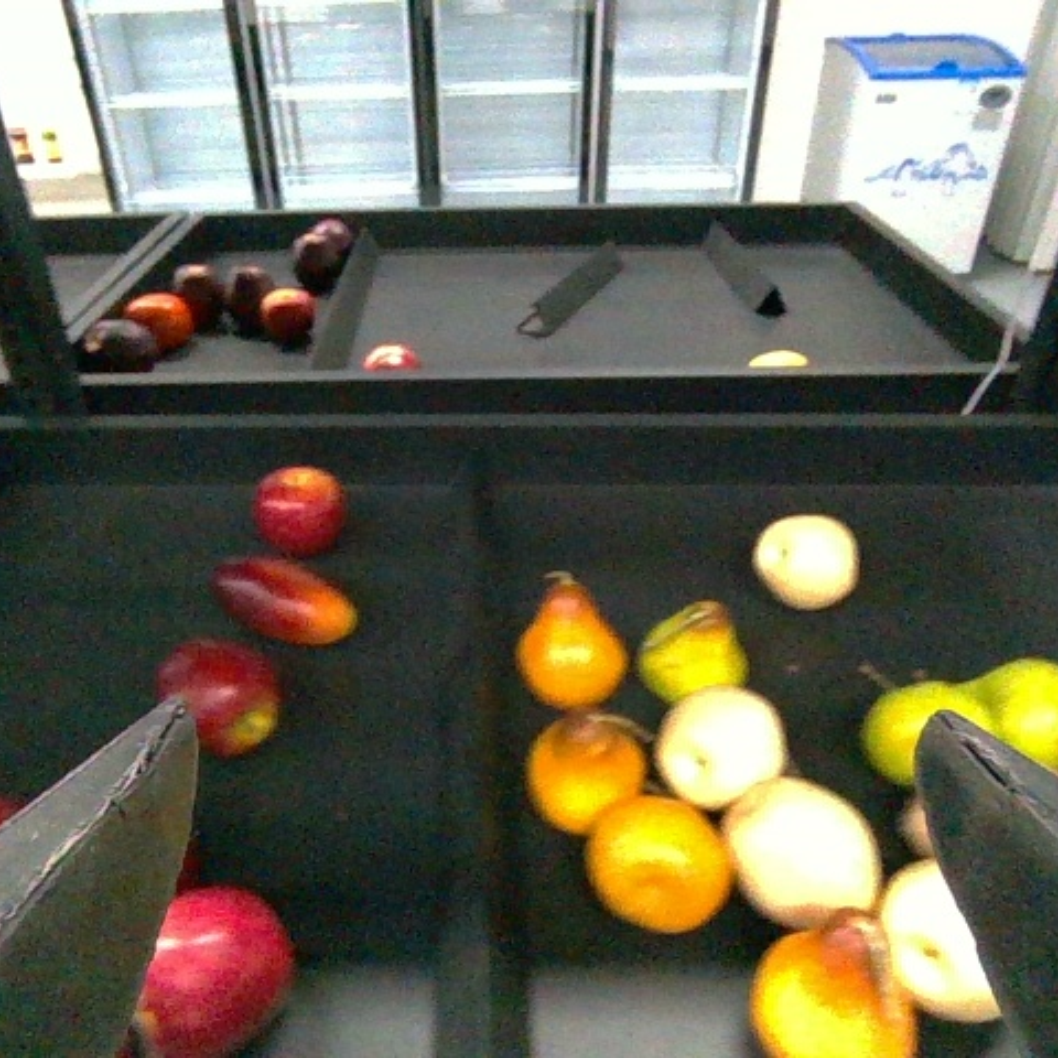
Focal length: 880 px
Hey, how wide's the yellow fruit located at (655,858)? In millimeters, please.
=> 80 mm
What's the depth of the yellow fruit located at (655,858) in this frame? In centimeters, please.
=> 48.3 cm
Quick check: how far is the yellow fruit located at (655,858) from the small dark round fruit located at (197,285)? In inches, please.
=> 44.0 in
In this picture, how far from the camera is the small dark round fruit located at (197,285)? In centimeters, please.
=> 130.2 cm
